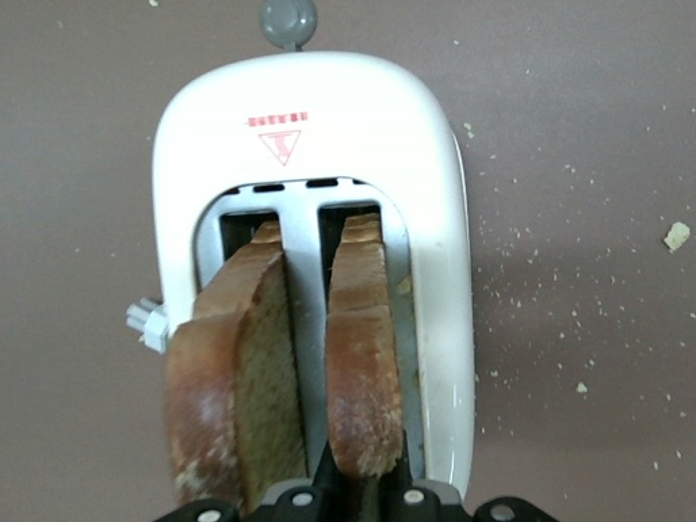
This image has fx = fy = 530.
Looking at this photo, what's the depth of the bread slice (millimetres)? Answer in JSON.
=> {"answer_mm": 139}
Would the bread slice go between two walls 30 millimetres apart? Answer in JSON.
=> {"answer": true}
